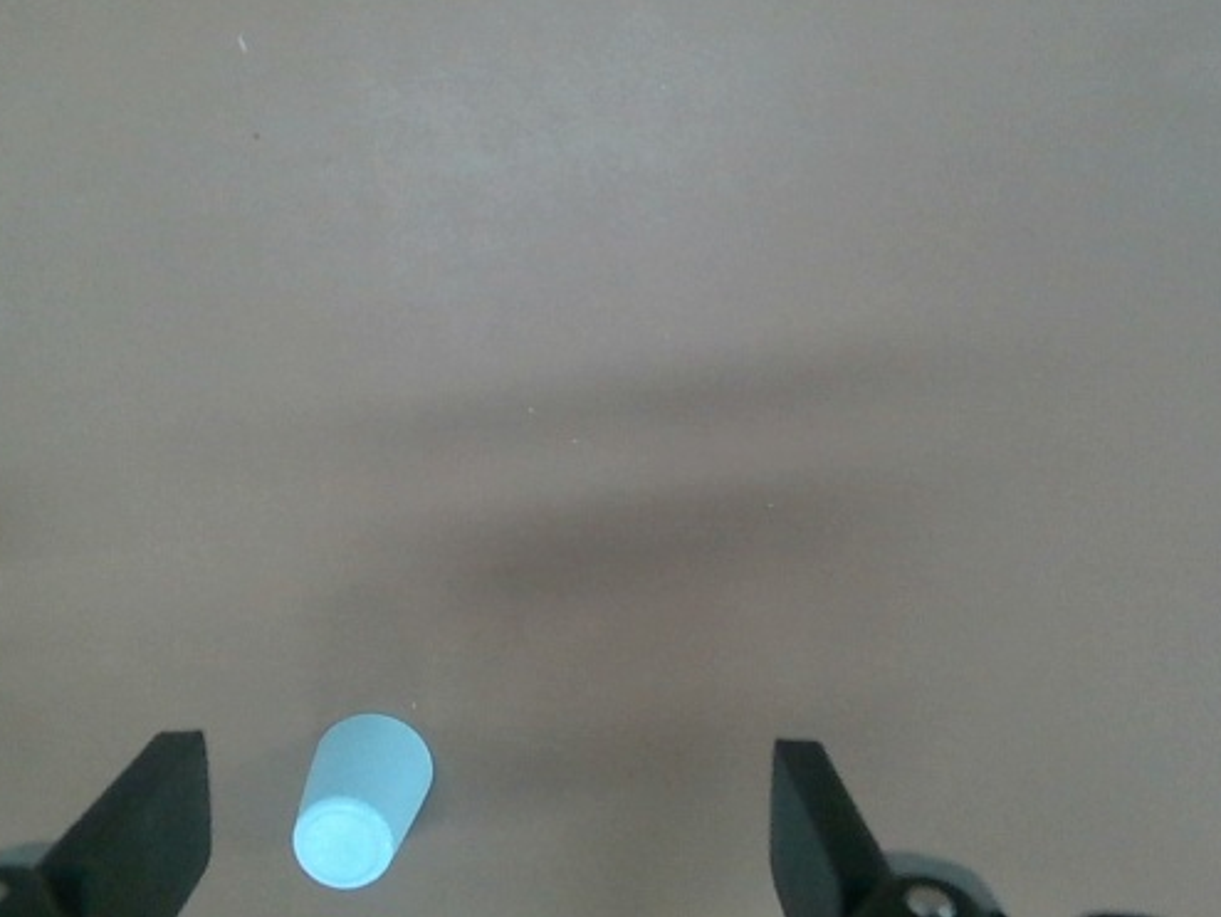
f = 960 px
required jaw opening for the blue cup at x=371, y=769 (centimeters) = 6
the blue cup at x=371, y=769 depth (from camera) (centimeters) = 56
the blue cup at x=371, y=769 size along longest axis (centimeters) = 10
